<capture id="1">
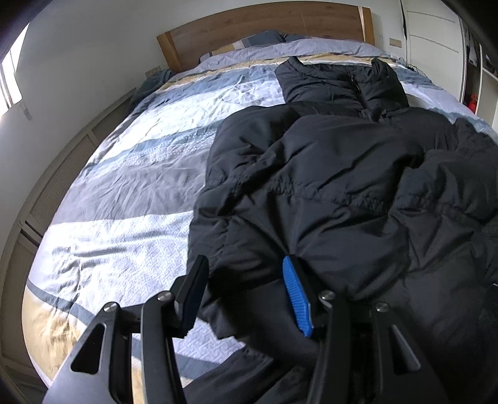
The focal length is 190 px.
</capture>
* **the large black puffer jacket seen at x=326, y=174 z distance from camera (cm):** 12.0
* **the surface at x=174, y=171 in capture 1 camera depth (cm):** 30.5
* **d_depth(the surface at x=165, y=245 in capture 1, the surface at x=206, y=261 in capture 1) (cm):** 10.2
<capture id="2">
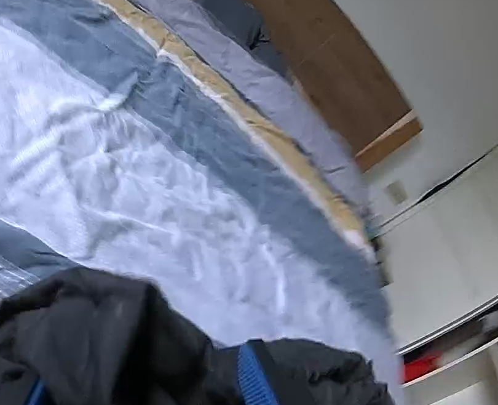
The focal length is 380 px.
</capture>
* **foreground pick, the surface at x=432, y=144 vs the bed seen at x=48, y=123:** bed seen at x=48, y=123
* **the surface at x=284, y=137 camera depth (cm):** 122.5
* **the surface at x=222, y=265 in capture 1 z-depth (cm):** 11.6
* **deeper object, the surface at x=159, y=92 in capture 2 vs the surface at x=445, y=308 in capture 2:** surface at x=445, y=308 in capture 2
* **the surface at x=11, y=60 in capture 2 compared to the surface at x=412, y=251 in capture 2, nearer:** surface at x=11, y=60 in capture 2
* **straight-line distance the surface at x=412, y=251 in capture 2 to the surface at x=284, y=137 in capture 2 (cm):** 123.1
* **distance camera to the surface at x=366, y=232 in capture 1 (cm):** 9.9
